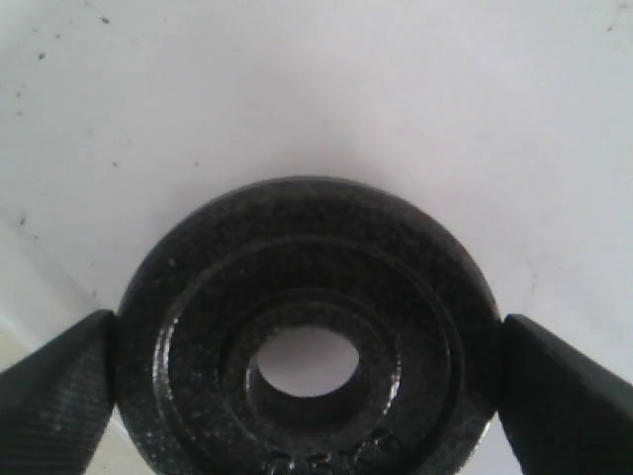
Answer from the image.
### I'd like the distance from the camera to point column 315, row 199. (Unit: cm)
about 9.5cm

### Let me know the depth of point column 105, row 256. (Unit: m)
about 0.139m

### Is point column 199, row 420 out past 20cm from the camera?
nope

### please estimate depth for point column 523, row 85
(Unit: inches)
about 4.9in

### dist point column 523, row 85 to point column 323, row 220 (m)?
about 0.067m

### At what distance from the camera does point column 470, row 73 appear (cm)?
about 12.3cm

